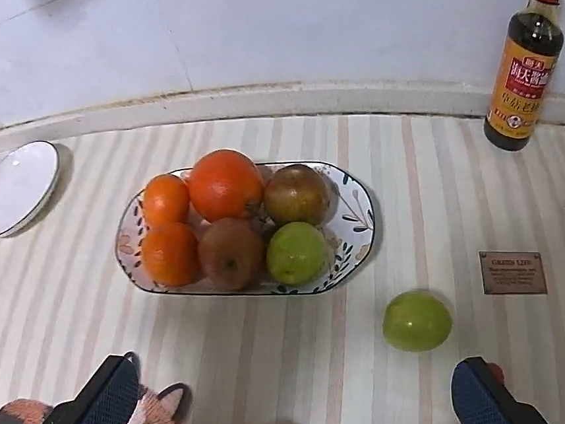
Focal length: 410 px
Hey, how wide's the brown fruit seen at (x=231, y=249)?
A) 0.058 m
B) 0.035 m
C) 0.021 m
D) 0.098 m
A)
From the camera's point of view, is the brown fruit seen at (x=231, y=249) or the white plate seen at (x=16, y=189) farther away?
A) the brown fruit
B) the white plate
B)
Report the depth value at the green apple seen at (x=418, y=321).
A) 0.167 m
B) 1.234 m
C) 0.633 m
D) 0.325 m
D)
